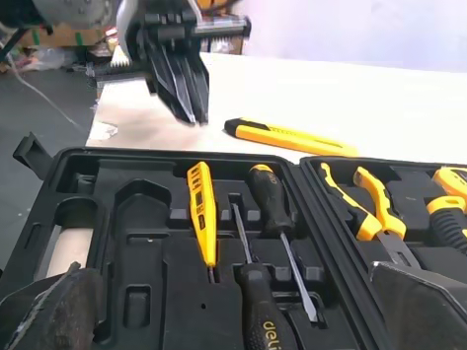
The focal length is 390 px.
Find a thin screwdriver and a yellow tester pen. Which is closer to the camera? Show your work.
Thin screwdriver: at (267, 189), depth ≈ 29.1 cm
Yellow tester pen: at (243, 128), depth ≈ 41.7 cm
Comparison: 29.1 < 41.7
Answer: thin screwdriver
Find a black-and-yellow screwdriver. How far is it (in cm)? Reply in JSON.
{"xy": [269, 335], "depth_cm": 18.6}
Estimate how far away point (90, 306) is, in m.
0.09
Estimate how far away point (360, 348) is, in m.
0.19
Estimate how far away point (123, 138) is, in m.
0.39
